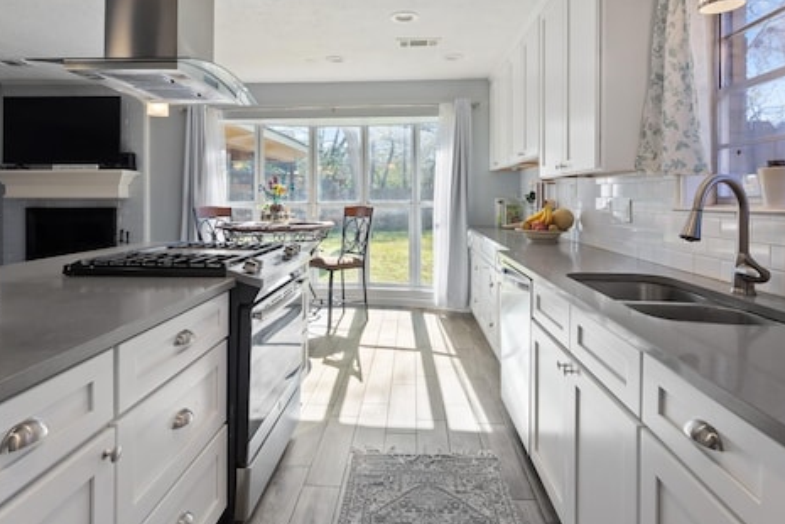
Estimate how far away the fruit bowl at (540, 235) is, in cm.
314.6
